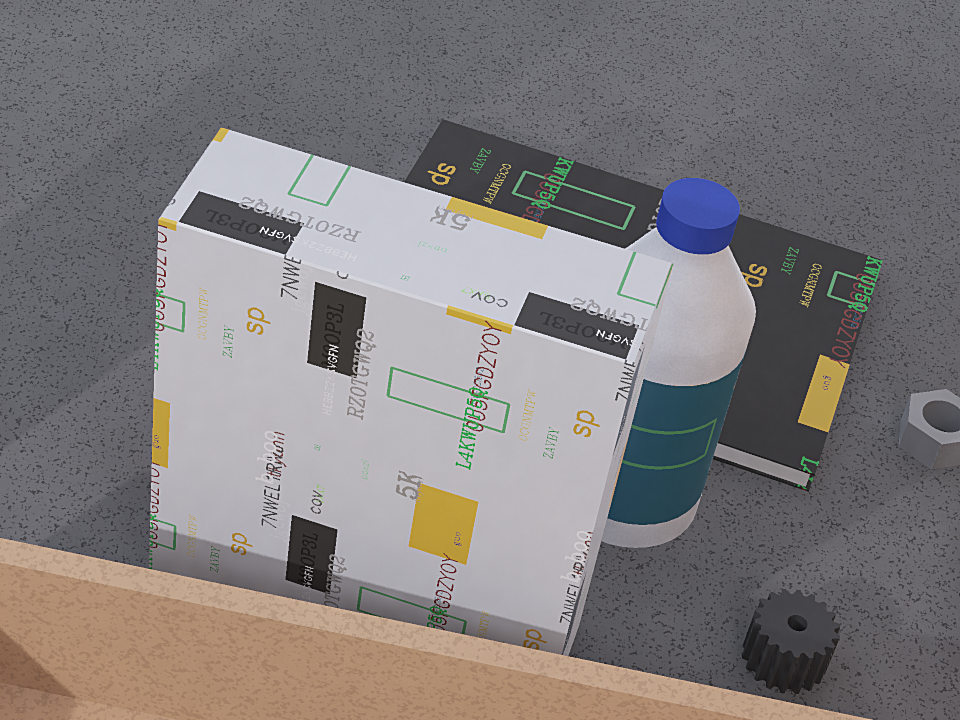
Can you see whether the box located at (389,395) or the surface at (798,340) is farther from the camera?
Answer: The surface at (798,340), it's more distant.
Please report the distance between the lens and the nut located at (927,437).
Answer: Roughly 928 mm.
How much is the distance from the box located at (389,395) to the surface at (602,548)?
Answer: The distance is about 198 mm.
